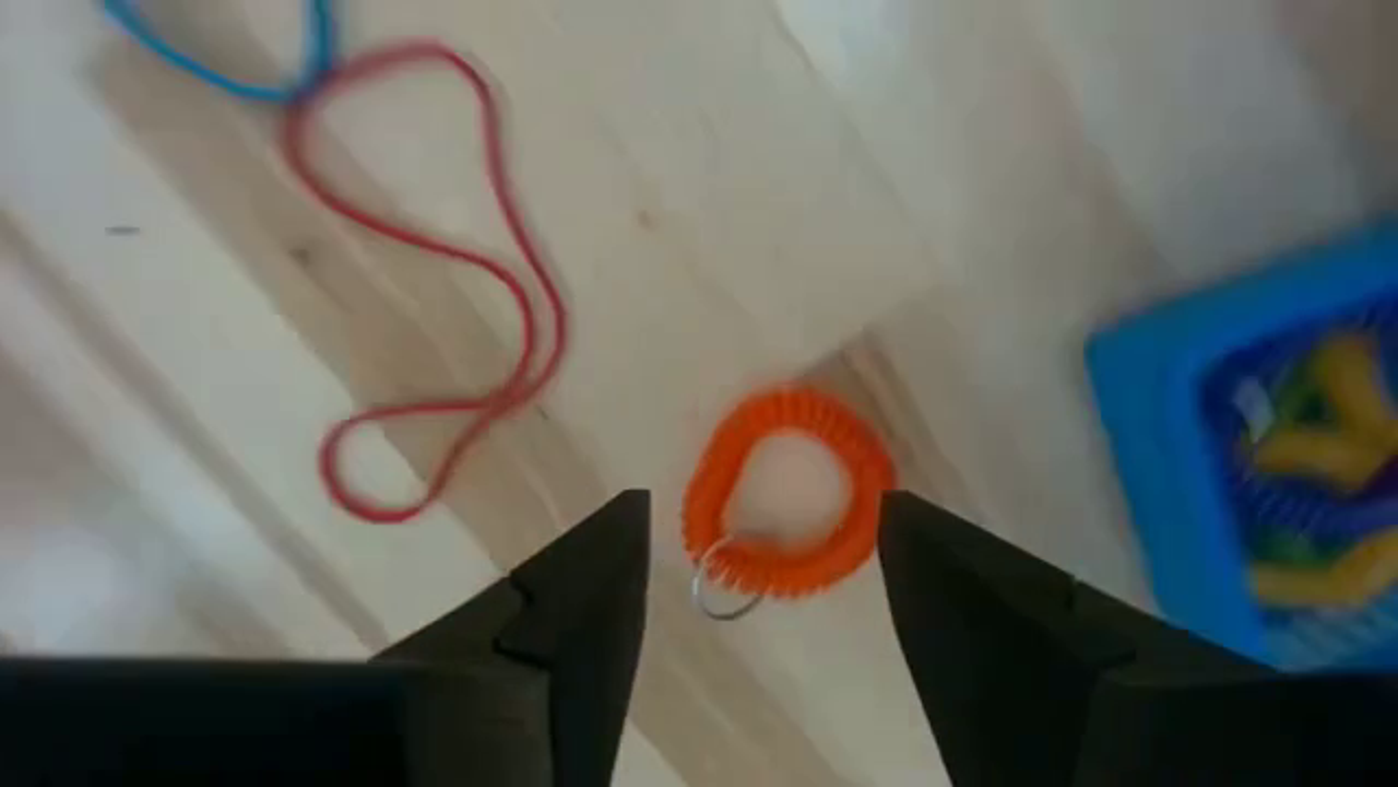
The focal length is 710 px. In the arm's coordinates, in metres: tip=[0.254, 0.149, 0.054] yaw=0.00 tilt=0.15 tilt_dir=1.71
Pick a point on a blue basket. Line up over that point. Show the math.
Blue basket: pixel (1171, 357)
Where the gripper would land: (750, 416)
Offset right in the picture ≈ 0.066 m
Offset up in the picture ≈ 0.023 m
Picture right, in the arm's axes = (cos(yaw), sin(yaw)) = (cos(0.00), sin(0.00)) = (1.000, 0.000)
Picture up, in the arm's axes = (-sin(yaw), cos(yaw)) = (0.000, 1.000)
Move = offset right × picture right + offset up × picture up = 0.066 × (1.000, 0.000) + 0.023 × (0.000, 1.000) = (0.066, 0.023) m
Goal = tip + move = (0.254, 0.149) + (0.066, 0.023) = (0.320, 0.172) m
Length of the move = √(0.066² + 0.023²) = 0.070 m
Lined up to begin with (within 0.02 m)? 0.070 ≥ 0.02, so no
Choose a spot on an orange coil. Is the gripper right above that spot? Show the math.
Orange coil: pixel (759, 569)
Where the gripper would land: (750, 416)
Offset right in the picture ≈ 0.003 m
Offset up in the picture ≈ -0.039 m
Picture right, in the arm's axes = (cos(yaw), sin(yaw)) = (cos(0.00), sin(0.00)) = (1.000, 0.000)
Picture up, in the arm's axes = (-sin(yaw), cos(yaw)) = (0.000, 1.000)
Move = offset right × picture right + offset up × picture up = 0.003 × (1.000, 0.000) + (-0.039) × (0.000, 1.000) = (0.003, -0.039) m
Goal = tip + move = (0.254, 0.149) + (0.003, -0.039) = (0.257, 0.110) m
Length of the move = √(0.003² + (-0.039)²) = 0.039 m
Lined up (within 0.02 m)? 0.039 ≥ 0.02, so no
